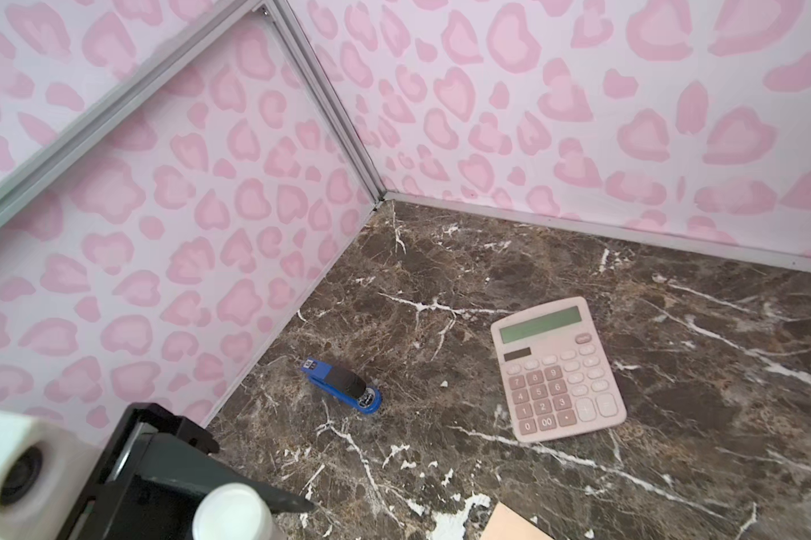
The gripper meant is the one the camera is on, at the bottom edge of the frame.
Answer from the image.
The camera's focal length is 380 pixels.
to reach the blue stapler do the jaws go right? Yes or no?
no
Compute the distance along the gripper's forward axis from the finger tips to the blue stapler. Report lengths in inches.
14.6
